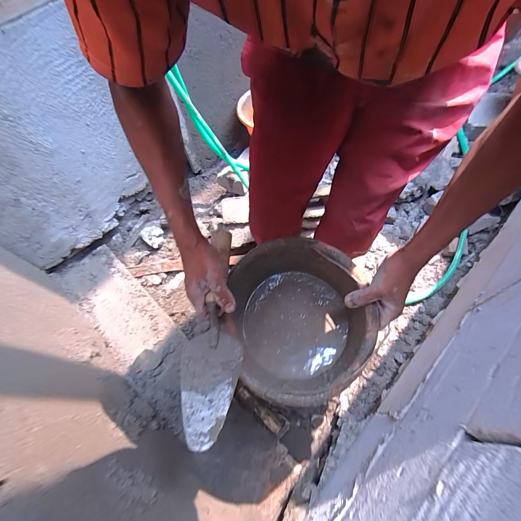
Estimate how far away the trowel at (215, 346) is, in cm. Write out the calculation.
Endpoints: (231, 237), (187, 446)
True span ≈ 32.2 cm
Span in the image = sqrt((231 - 187)^2 + (446 - 237)^2) = 214 px
Focal length ≈ 300 px
Depth = focal length * true span / span in the image = 300 * 32.2 / 214 = 45.1 cm
